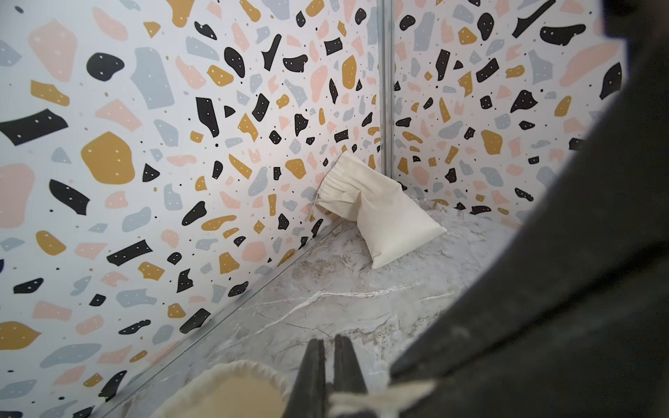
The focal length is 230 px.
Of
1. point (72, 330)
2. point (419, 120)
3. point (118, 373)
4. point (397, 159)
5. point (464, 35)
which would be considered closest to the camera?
point (72, 330)

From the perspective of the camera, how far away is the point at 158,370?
425 millimetres

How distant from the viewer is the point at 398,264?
0.518m

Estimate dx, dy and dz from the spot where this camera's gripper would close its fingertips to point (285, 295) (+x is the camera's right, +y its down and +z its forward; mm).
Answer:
(-96, 107, 407)

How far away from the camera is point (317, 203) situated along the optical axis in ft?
2.028

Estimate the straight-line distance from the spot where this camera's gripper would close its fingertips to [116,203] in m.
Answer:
0.393

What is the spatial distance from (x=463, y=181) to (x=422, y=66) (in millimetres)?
303

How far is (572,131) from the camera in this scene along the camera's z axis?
461mm

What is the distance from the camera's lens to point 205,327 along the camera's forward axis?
0.476 meters

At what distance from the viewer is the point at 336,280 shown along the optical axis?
513mm

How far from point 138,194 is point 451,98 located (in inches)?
26.33

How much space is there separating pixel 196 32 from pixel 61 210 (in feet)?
0.942

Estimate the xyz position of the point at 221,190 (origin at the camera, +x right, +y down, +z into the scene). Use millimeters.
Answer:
(-202, -48, 436)

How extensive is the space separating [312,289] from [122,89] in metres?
0.428

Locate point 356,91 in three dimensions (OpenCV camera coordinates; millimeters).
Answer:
(68, -303, 602)

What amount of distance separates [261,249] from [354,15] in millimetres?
538

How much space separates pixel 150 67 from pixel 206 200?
0.194 metres

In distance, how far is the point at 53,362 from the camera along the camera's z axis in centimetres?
33.0

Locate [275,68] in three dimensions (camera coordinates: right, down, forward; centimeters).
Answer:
(-10.3, -26.0, 43.5)

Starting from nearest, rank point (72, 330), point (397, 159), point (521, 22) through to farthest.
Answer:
point (72, 330) → point (521, 22) → point (397, 159)

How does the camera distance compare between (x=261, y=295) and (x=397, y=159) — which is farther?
(x=397, y=159)

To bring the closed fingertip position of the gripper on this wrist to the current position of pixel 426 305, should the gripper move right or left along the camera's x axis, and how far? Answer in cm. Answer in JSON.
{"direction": "right", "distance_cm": 17.9}

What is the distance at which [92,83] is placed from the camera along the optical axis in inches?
11.19

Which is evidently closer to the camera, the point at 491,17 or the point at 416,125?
the point at 491,17

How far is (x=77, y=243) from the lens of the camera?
31.5cm

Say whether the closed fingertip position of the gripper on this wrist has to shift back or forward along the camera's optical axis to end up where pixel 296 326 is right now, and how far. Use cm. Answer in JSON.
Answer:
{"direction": "forward", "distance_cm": 35.0}

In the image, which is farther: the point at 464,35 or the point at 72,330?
the point at 464,35
